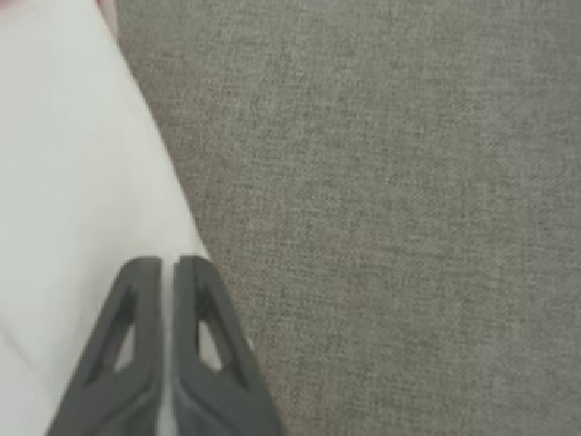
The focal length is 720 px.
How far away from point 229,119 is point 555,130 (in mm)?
76

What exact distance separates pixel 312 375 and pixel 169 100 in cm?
7.8

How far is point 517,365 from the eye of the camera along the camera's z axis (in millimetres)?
149

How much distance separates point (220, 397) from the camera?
0.07 meters

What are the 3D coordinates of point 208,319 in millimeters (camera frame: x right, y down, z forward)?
(-10, 13, 90)

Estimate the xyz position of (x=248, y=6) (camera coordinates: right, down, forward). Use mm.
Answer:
(-12, -58, 197)

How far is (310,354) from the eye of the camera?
150 millimetres

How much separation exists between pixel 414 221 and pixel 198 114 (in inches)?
2.28

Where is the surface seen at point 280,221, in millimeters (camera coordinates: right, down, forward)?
(-3, 1, 163)

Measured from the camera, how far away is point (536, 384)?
0.484 ft

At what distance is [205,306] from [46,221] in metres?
0.04

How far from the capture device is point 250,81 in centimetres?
18.3

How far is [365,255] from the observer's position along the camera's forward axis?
15.9cm

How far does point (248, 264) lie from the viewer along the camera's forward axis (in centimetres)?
15.8

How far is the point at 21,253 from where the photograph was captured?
0.11 metres

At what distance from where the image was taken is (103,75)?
4.50 inches
